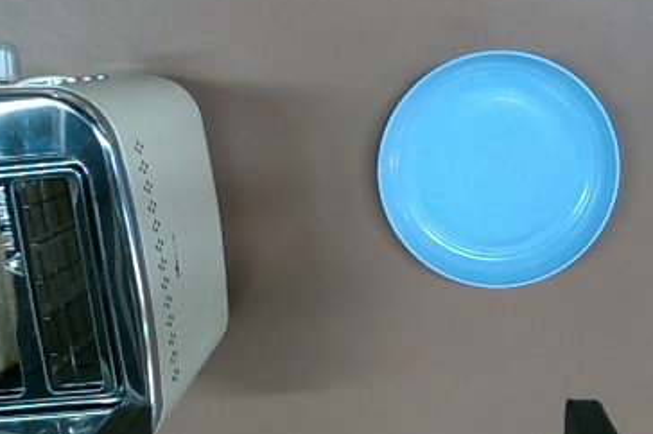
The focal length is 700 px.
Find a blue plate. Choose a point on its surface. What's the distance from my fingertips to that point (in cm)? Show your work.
Where the fingertips would meet: pixel (363, 415), depth: about 16.4 cm
Blue plate: pixel (499, 158), depth: about 58.5 cm
Ahead = object depth - fingertip depth = 58.5 - 16.4 = 42.1 cm
Right of the fingertips: about 8.8 cm
Down from the fingertips: about -5.7 cm
Total distance = sqrt(ahead^2 + right^2 + down^2) = sqrt(42.1^2 + 8.8^2 + (-5.7)^2) = 43.4 cm
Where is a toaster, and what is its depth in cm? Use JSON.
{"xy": [88, 171], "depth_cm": 41.7}
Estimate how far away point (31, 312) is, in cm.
43.5
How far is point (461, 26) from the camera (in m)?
0.578
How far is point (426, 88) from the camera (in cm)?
57.0
